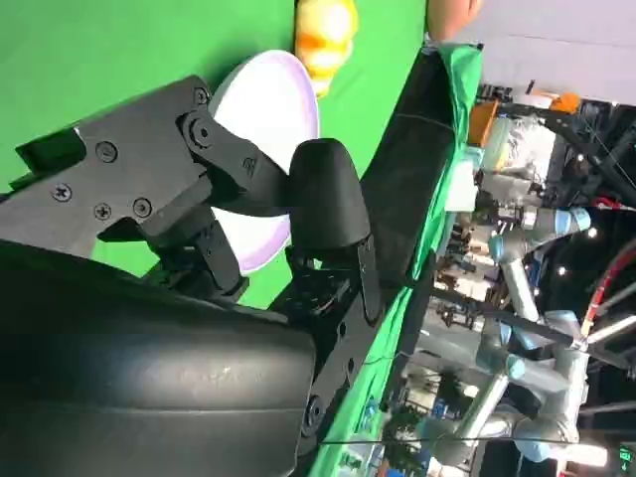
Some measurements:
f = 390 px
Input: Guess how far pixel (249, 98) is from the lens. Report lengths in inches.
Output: Approx. 13.5 inches.
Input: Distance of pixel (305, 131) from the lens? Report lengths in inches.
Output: Approx. 16.8 inches.
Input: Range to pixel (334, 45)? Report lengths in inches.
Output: Approx. 15.3 inches.
